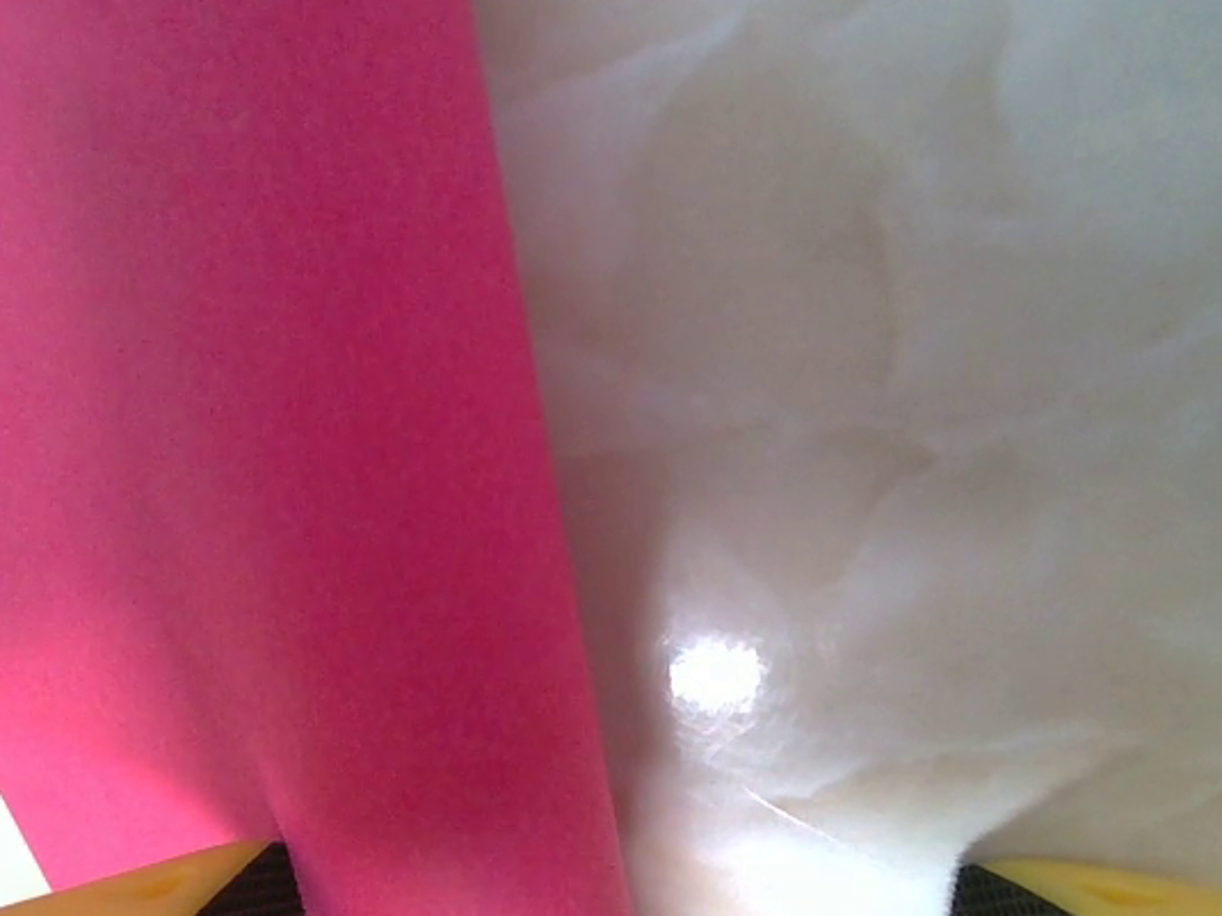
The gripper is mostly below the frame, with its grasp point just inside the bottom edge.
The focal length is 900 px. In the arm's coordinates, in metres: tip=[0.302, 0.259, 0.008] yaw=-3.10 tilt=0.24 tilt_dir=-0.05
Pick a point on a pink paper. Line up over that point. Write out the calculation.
Pink paper: pixel (236, 569)
Going straight down, the gripper lands at: (648, 860)
Error right in the picture ≈ -0.040 m
Error up in the picture ≈ 0.033 m
Picture right, in the arm's axes = (cos(yaw), sin(yaw)) = (cos(-3.10), sin(-3.10)) = (-0.999, -0.042)
Picture up, in the arm's axes = (-sin(yaw), cos(yaw)) = (0.042, -0.999)
Move = error right × picture right + error up × picture up = -0.040 × (-0.999, -0.042) + 0.033 × (0.042, -0.999) = (0.041, -0.031) m
New position = tip + move = (0.302, 0.259) + (0.041, -0.031) = (0.343, 0.228) m
Length of the move = √(0.041² + (-0.031)²) = 0.051 m
Lined up to begin with (within 0.02 m)? 0.051 ≥ 0.02, so no
